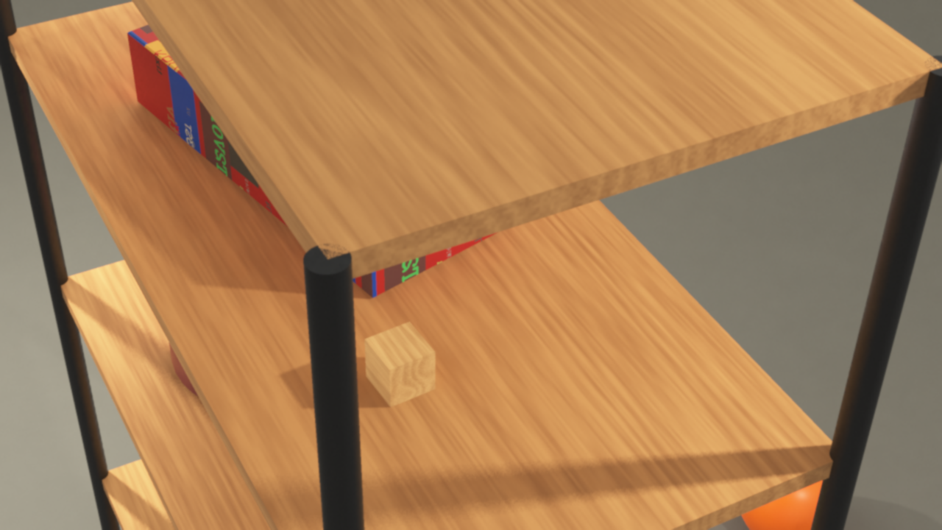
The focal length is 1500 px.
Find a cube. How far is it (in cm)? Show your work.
Position in the image: (399, 364)
Edges: (386, 330), (414, 396)
Size in the image = sqrt((414 - 386)^2 + (396 - 330)^2) = 72 px
Physical size ≈ 2.7 cm
Depth = focal length * physical size / size in the image = 1500 * 2.7 / 72 = 56.3 cm
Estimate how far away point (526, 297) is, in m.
0.614
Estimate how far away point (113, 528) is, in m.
1.010
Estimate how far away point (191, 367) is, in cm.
57.9
